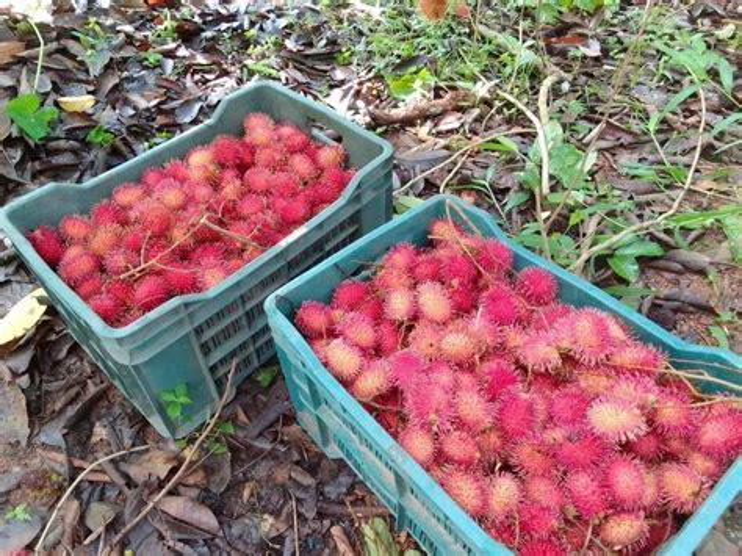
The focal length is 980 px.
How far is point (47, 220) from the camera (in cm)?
133.5
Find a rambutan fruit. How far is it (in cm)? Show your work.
Pixel: (637, 357)
Edge pixels: (609, 357), (666, 361)
Apparent size = √((666 − 609)² + (361 − 357)²) = 57 px
Real size ≈ 6.3 cm
Depth = focal length × real size / apparent size = 980 × 6.3 / 57 = 108.3 cm
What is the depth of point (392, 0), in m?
2.083
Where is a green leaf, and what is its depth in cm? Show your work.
Pixel: (32, 115)
Edge pixels: (8, 101), (49, 130)
Apparent size = √((49 − 8)² + (130 − 101)²) = 50 px
Real size ≈ 8.1 cm
Depth = focal length × real size / apparent size = 980 × 8.1 / 50 = 158.8 cm
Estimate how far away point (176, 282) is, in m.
1.242
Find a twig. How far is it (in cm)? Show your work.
Pixel: (659, 218)
Edge pixels: (578, 273), (705, 94)
Apparent size = √((705 − 578)² + (273 − 94)²) = 219 px
Real size ≈ 29.7 cm
Depth = focal length × real size / apparent size = 980 × 29.7 / 219 = 132.9 cm
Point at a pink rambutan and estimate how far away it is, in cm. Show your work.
Pixel: (615, 418)
Edge pixels: (587, 411), (645, 428)
Apparent size = √((645 − 587)² + (428 − 411)²) = 60 px
Real size ≈ 6.4 cm
Depth = focal length × real size / apparent size = 980 × 6.4 / 60 = 104.5 cm
